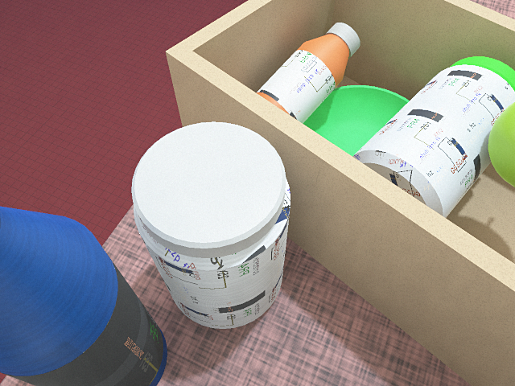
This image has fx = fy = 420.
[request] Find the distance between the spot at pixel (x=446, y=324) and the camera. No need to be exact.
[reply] 26 centimeters
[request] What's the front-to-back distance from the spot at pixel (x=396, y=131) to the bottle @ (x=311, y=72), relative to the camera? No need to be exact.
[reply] 6 centimeters
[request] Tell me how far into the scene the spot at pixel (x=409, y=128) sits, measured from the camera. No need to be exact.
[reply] 28 centimeters
